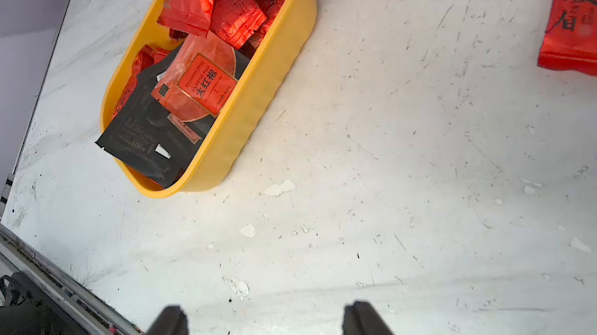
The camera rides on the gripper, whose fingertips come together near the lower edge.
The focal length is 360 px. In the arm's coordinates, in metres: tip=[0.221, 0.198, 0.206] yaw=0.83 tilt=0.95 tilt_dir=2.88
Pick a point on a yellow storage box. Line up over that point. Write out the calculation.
Yellow storage box: pixel (288, 33)
Where the gripper would land: (414, 281)
Gap right in the picture ≈ -0.067 m
Gap up in the picture ≈ 0.180 m
Picture right, in the arm's axes = (cos(yaw), sin(yaw)) = (cos(0.83), sin(0.83)) = (0.675, 0.738)
Picture up, in the arm's axes = (-sin(yaw), cos(yaw)) = (-0.738, 0.675)
Move = gap right · picture right + gap up · picture up = -0.067 · (0.675, 0.738) + 0.180 · (-0.738, 0.675) = (-0.178, 0.072) m
Goal = tip + move = (0.221, 0.198) + (-0.178, 0.072) = (0.043, 0.270) m
Distance to move = √((-0.178)² + 0.072²) = 0.192 m
Lined up already (within 0.02 m)? 0.192 ≥ 0.02, so no
